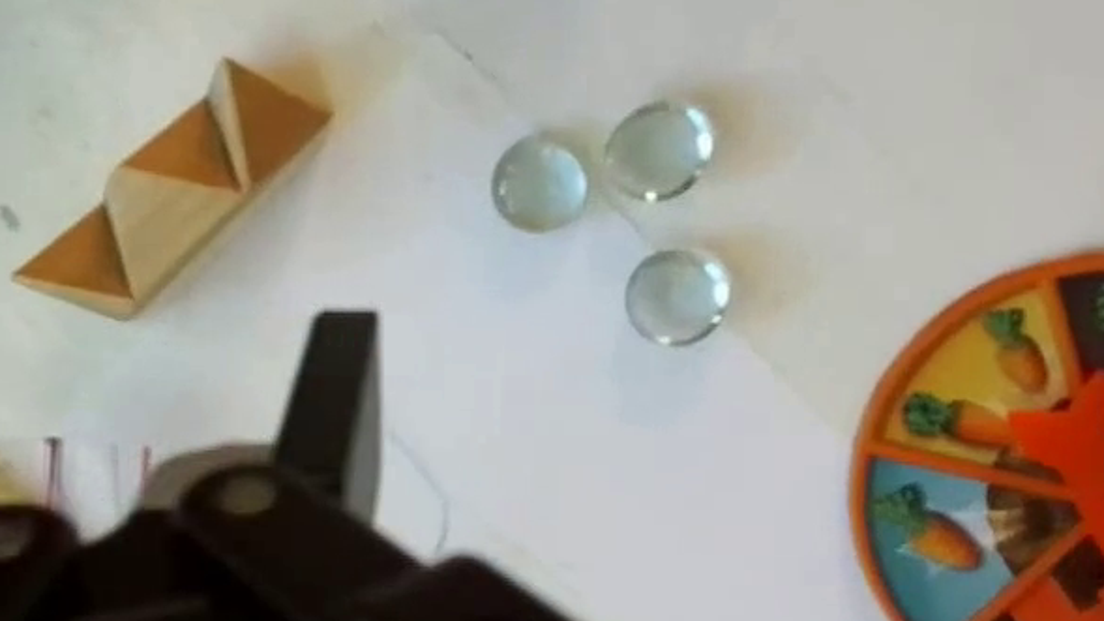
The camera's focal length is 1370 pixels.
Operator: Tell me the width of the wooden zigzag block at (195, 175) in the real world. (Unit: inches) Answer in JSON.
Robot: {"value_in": 0.8}
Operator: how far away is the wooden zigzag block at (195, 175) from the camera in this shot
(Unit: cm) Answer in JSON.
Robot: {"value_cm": 25.5}
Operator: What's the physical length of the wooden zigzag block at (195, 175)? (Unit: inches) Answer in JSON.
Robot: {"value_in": 2.3}
